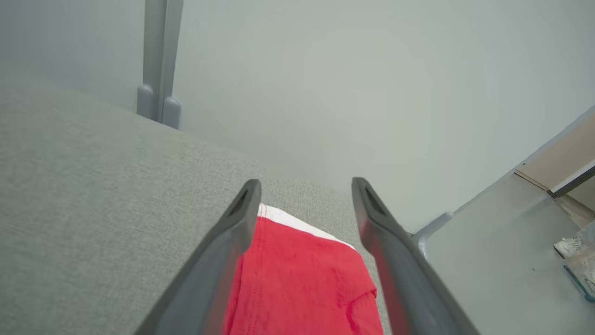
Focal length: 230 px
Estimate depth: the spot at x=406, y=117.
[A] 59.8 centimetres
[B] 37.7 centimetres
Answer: [A] 59.8 centimetres
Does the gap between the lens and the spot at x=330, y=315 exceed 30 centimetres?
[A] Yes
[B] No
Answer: [B] No
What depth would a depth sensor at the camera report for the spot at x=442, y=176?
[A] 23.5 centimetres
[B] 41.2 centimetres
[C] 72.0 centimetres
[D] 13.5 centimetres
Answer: [C] 72.0 centimetres
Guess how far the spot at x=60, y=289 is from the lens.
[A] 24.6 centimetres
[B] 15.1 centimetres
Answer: [B] 15.1 centimetres
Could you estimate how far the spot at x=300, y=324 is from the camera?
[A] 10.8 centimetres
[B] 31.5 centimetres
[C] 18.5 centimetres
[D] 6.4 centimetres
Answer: [C] 18.5 centimetres
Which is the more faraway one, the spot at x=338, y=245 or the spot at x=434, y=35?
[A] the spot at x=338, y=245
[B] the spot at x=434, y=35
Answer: [B] the spot at x=434, y=35
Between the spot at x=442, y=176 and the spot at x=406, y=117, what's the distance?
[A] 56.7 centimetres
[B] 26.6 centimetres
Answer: [B] 26.6 centimetres
